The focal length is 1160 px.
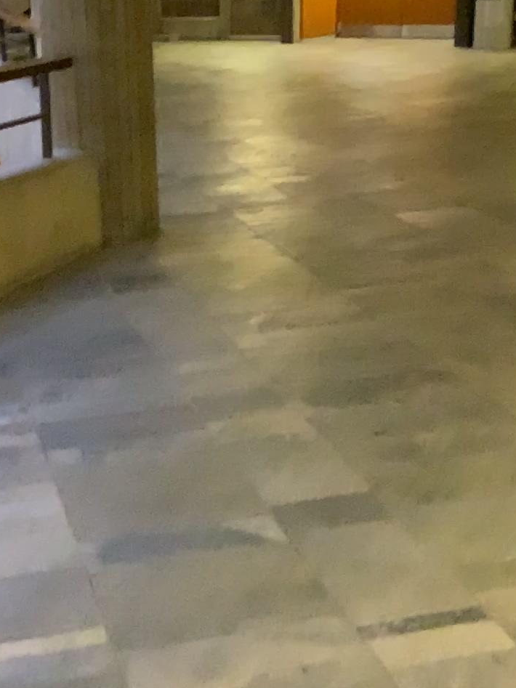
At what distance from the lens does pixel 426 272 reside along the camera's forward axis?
4.95 meters

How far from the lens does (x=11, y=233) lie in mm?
4843

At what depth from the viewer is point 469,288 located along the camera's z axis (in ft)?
15.6

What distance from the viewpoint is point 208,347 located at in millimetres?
4131

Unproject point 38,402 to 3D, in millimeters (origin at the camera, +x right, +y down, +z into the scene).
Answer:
(-697, 188, 3677)

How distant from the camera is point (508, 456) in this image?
3.31 metres

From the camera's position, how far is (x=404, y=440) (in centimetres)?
341

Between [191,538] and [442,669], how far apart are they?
2.42 ft

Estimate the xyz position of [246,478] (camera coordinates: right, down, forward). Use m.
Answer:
(-0.03, 0.36, 3.18)

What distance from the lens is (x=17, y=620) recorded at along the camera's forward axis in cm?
253

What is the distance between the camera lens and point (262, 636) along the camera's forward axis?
2477 millimetres

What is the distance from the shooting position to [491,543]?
2.85 metres

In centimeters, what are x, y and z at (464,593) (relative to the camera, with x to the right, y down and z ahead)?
(45, 54, 264)
